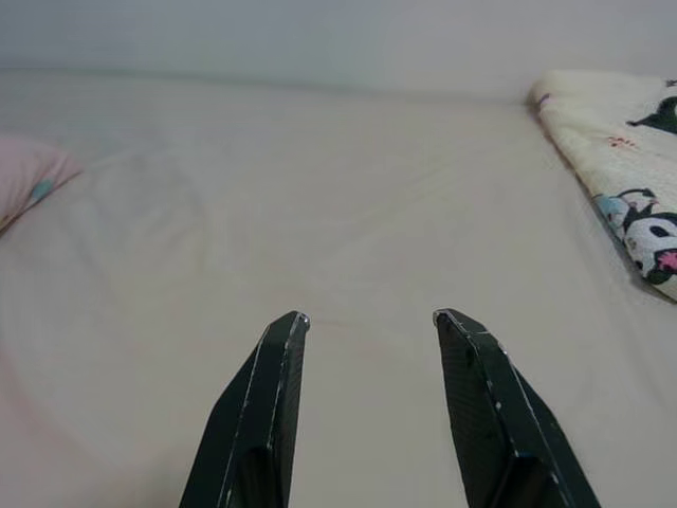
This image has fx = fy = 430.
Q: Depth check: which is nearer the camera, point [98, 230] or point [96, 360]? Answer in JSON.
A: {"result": "point [96, 360]"}
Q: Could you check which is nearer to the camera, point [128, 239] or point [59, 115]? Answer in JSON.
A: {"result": "point [128, 239]"}
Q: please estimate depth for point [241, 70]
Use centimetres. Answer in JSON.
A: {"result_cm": 89.7}
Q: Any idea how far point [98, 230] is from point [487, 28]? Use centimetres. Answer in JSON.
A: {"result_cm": 78.7}
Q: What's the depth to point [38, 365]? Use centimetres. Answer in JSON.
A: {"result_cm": 44.8}
